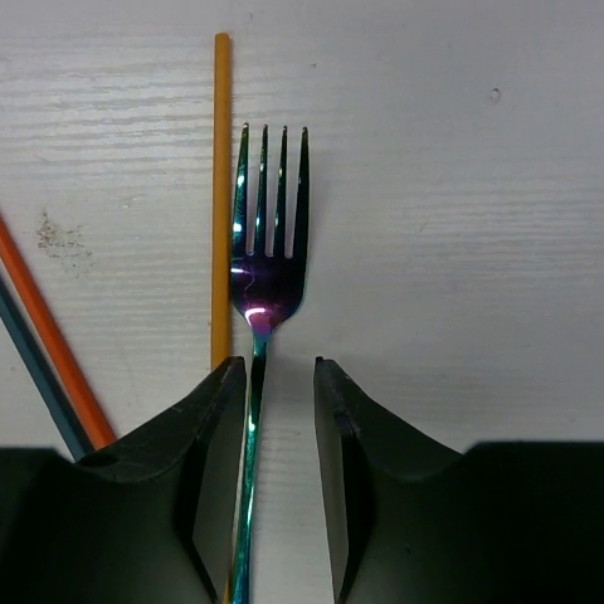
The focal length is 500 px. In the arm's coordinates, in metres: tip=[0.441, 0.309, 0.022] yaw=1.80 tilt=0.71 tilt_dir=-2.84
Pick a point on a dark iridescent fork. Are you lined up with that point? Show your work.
Dark iridescent fork: pixel (269, 271)
Where the gripper would land if lowered vertically: (280, 359)
Gap right in the image: about -0.003 m
Gap up in the image: about 0.028 m
Image right, in the arm's axes = (cos(yaw), sin(yaw)) = (cos(1.80), sin(1.80)) = (-0.227, 0.974)
Image up, in the arm's axes = (-sin(yaw), cos(yaw)) = (-0.974, -0.227)
Move = gap right * image right + gap up * image up = -0.003 * (-0.227, 0.974) + 0.028 * (-0.974, -0.227) = (-0.027, -0.009) m
Target = tip + move = (0.441, 0.309) + (-0.027, -0.009) = (0.414, 0.300) m
Distance to move = sqrt((-0.027)^2 + (-0.009)^2) = 0.028 m
Lined up (within 0.02 m)? 0.028 >= 0.02, so no
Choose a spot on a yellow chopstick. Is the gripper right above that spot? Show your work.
Yellow chopstick: pixel (220, 189)
Where the gripper would land if lowered vertically: (280, 359)
Gap right in the image: about -0.017 m
Gap up in the image: about 0.053 m
Image right, in the arm's axes = (cos(yaw), sin(yaw)) = (cos(1.80), sin(1.80)) = (-0.227, 0.974)
Image up, in the arm's axes = (-sin(yaw), cos(yaw)) = (-0.974, -0.227)
Move = gap right * image right + gap up * image up = -0.017 * (-0.227, 0.974) + 0.053 * (-0.974, -0.227) = (-0.048, -0.029) m
Target = tip + move = (0.441, 0.309) + (-0.048, -0.029) = (0.393, 0.280) m
Distance to move = sqrt((-0.048)^2 + (-0.029)^2) = 0.056 m
Lined up (within 0.02 m)? 0.056 >= 0.02, so no
